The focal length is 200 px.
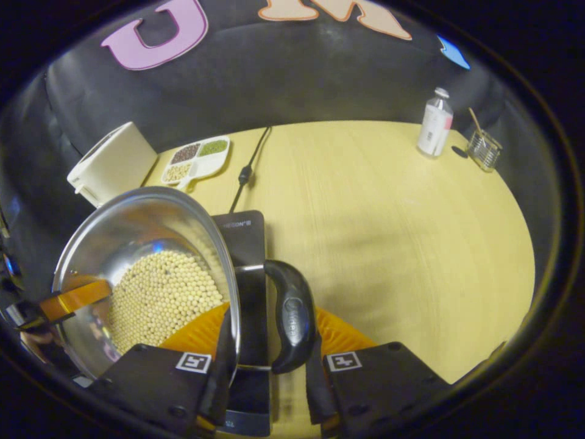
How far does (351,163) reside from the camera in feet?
1.143

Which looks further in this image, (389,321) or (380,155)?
(380,155)

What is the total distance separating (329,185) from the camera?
1.046 ft

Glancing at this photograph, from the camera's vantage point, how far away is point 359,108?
422mm

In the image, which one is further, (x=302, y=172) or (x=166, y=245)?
(x=302, y=172)

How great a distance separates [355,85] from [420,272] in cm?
46.9

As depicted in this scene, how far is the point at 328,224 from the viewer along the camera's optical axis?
10.84 inches

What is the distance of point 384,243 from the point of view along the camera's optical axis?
24.7 cm

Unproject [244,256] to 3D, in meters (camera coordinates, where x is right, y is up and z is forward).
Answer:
(-0.048, -0.043, 0.192)

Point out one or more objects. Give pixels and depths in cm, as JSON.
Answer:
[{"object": "black cooktop", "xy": [241, 232], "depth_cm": 20.9}, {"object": "pot", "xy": [143, 244], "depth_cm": 19.5}]

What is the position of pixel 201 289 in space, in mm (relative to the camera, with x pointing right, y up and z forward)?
(-91, -81, 171)

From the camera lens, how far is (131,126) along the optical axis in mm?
305

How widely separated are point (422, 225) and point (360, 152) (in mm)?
207

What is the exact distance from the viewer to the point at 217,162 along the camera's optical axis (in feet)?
1.194

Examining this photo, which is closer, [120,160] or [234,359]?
[234,359]

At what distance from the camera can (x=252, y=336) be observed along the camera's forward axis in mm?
141

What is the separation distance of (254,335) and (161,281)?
0.129m

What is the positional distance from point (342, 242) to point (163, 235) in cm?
22.7
